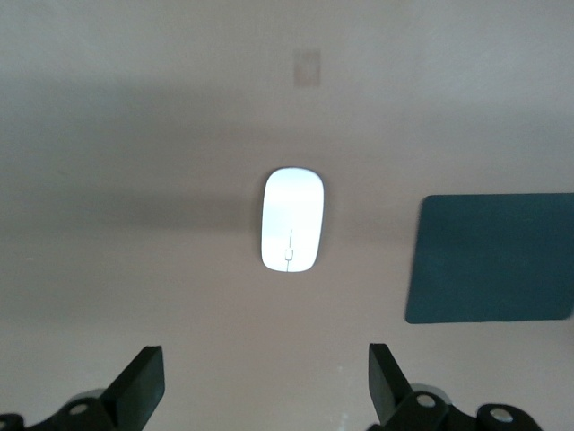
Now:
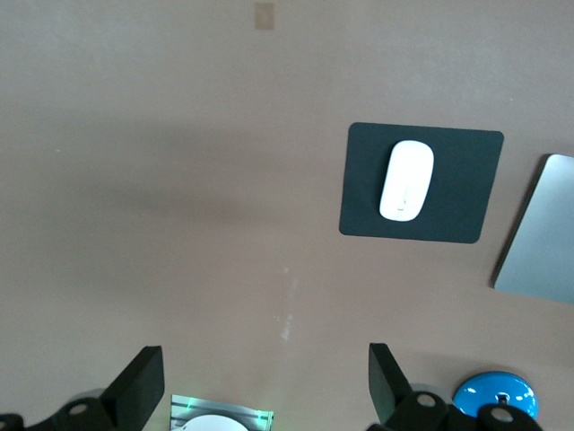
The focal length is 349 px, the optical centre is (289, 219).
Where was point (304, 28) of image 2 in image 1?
[363, 81]
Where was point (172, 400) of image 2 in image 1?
out of view
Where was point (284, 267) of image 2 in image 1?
[338, 365]
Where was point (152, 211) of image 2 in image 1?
[165, 320]
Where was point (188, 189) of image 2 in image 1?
[212, 291]
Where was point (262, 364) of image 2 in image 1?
out of view
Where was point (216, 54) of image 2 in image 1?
[241, 123]
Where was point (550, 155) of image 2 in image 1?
out of view
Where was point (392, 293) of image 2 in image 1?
[467, 379]
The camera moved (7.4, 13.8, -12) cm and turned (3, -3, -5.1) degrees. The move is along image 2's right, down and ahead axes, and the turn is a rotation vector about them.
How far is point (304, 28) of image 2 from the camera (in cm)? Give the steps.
Match in image 1: (363, 81)
Lens distortion: small
With the camera's turn undone = (363, 81) rotated by (-3, 3, 5.1) degrees = (392, 108)
Parallax in x = 392 − 304 = 88 px
Pixels from centre = 392 − 289 = 103 px
Depth = (focal length × move right − pixels from centre × move ahead) / parallax = (349 × 7.4 − 103 × (-12)) / 88 = (2582.6 − (-1236)) / 88 = 3818.6 / 88 = 43.4 cm
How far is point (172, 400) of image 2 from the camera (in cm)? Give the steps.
Match in image 1: out of view, so can't triangulate
Depth by eye ≈ 65.4 cm
